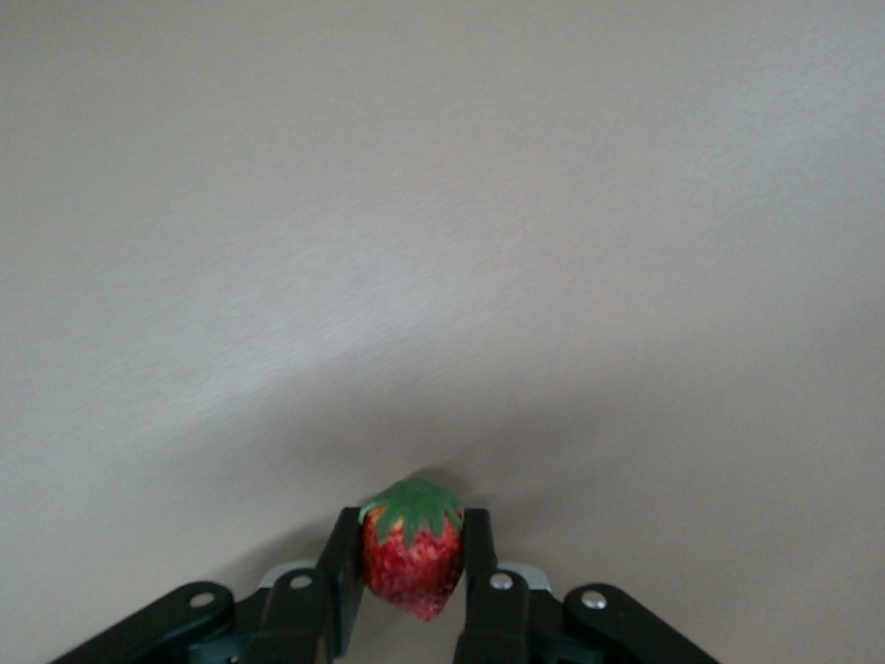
> Quick check: width of the strawberry @ [412, 555] (centimeters)?
A grasp on the strawberry @ [412, 555] requires a jaw opening of about 2.6 cm.
> How far away from the viewer does the strawberry @ [412, 555] sit (centimeters)?
The strawberry @ [412, 555] sits 13.1 cm from the camera.
